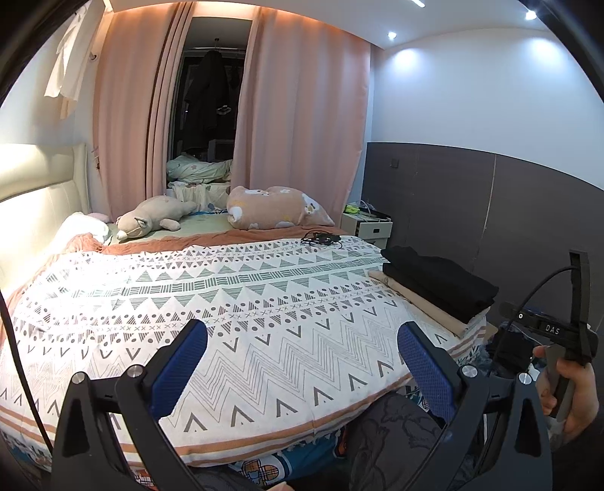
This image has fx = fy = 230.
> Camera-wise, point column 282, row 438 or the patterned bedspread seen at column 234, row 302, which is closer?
Point column 282, row 438
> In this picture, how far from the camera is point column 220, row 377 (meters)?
0.372 meters
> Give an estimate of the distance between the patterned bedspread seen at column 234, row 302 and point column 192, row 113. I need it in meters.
1.852 meters
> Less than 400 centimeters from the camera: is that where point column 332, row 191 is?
Yep
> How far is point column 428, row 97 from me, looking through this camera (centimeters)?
147.5 centimeters
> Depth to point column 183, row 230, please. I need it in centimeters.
123.2 centimeters
